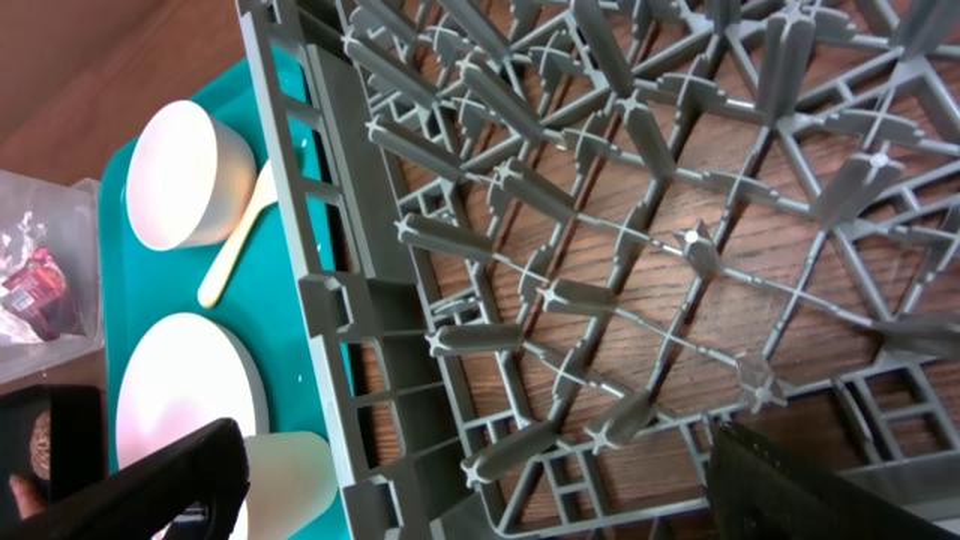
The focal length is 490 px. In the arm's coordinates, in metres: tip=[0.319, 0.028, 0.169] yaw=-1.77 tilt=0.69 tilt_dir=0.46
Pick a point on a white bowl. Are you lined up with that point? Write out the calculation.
White bowl: at (191, 174)
Spot straight below the gripper: (630, 366)
Offset right in the image ≈ -0.326 m
Offset up in the image ≈ 0.135 m
Image right, in the arm's axes = (cos(yaw), sin(yaw)) = (cos(-1.77), sin(-1.77)) = (-0.198, -0.980)
Image up, in the arm's axes = (-sin(yaw), cos(yaw)) = (0.980, -0.198)
Move = offset right * image right + offset up * image up = -0.326 * (-0.198, -0.980) + 0.135 * (0.980, -0.198) = (0.197, 0.293) m
New position = tip + move = (0.319, 0.028) + (0.197, 0.293) = (0.516, 0.321) m
Length of the move = sqrt(0.197^2 + 0.293^2) = 0.353 m
Lined up (within 0.02 m)? 0.353 >= 0.02, so no
